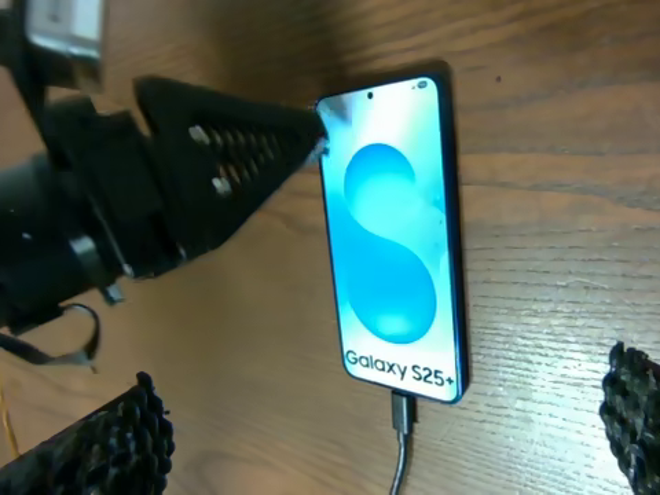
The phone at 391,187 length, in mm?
I make the phone at 391,187 about 154 millimetres.
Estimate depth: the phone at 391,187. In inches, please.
Its depth is about 8.5 inches.
